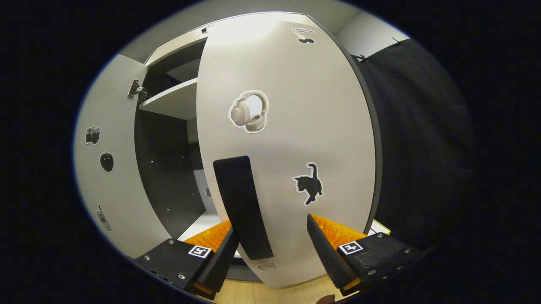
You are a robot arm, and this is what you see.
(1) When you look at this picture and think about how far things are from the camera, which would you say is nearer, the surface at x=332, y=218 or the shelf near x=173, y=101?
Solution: The surface at x=332, y=218 is nearer.
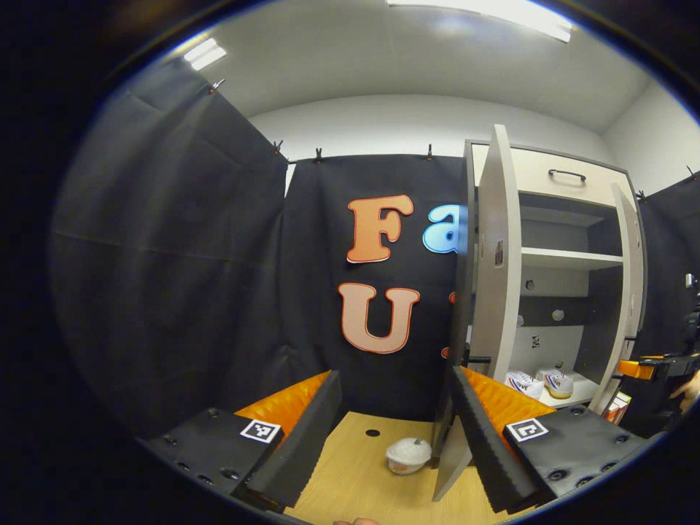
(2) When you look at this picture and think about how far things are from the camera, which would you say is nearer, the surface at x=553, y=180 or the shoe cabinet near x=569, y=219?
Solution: The surface at x=553, y=180 is nearer.
